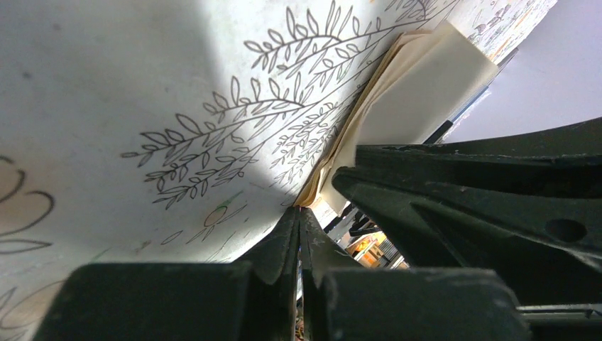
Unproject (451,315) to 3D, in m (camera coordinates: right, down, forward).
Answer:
(0.015, 0.014, 0.030)

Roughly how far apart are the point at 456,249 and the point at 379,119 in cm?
5.8

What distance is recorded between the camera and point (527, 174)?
0.105m

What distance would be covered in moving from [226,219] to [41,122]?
6.7 cm

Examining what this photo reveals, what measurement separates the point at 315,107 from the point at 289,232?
4.3 centimetres

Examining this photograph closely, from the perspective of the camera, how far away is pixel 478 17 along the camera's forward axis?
0.517 feet

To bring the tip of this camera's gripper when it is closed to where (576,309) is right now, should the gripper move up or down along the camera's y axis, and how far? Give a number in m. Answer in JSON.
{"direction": "down", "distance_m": 0.022}

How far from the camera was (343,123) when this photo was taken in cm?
11.9

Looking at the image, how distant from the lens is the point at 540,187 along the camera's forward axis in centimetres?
10.6

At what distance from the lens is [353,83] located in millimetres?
99

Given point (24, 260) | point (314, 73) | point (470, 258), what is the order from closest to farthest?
1. point (24, 260)
2. point (314, 73)
3. point (470, 258)

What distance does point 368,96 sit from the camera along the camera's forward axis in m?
0.114

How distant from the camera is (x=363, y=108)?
11.8 cm

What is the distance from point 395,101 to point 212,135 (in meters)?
0.084

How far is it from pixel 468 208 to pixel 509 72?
23.35 inches

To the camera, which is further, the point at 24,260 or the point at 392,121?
the point at 392,121

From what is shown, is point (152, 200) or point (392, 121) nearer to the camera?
point (152, 200)

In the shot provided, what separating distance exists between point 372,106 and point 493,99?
1.994ft

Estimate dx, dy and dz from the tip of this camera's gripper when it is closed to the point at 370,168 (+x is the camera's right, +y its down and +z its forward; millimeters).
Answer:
(32, -21, -13)

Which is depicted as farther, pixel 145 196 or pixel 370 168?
pixel 370 168

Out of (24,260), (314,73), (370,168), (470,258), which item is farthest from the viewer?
(370,168)

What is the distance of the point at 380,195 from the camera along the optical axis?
4.69 inches

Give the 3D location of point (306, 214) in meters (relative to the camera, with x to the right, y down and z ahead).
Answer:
(0.002, 0.017, 0.129)

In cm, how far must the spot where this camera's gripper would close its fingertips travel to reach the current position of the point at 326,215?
9.4

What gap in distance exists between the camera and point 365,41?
0.276ft

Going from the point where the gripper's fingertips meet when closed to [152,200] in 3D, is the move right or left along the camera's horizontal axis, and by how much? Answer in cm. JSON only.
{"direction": "left", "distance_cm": 2.9}

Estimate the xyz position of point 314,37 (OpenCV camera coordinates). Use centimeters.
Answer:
(0.3, -2.9, 6.5)
